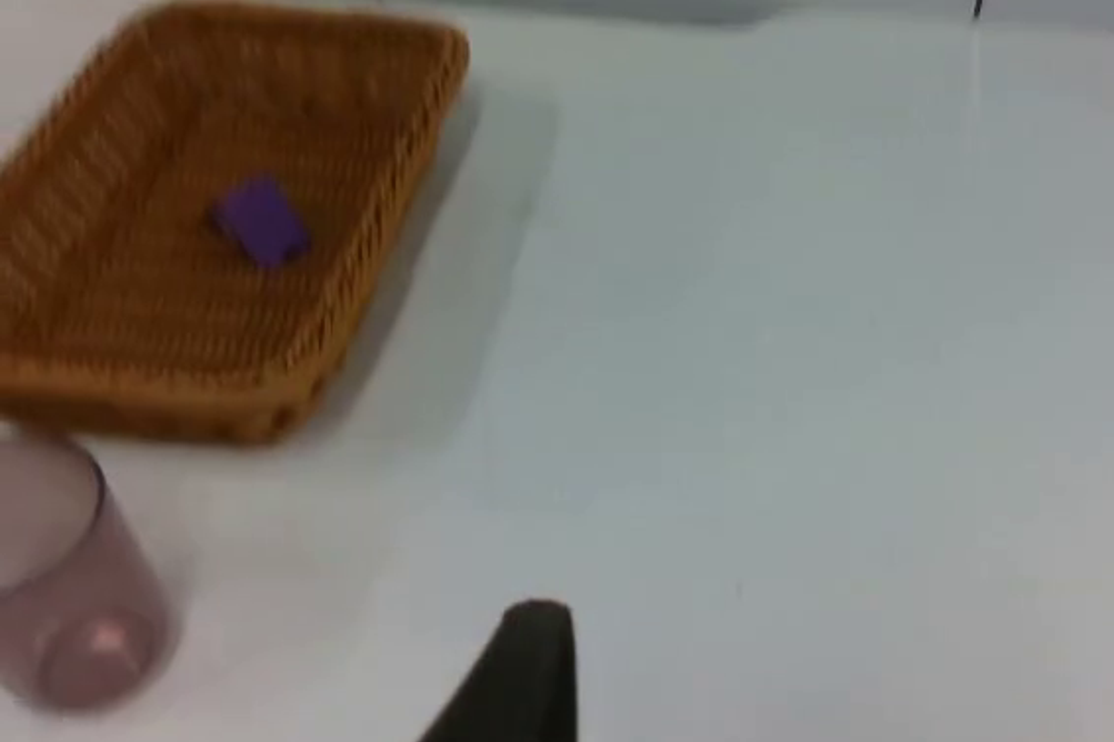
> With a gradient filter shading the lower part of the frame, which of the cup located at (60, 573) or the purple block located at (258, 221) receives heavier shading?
The cup.
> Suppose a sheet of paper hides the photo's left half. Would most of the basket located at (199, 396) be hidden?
Yes.
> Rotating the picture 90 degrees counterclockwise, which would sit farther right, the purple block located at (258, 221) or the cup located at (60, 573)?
The cup.
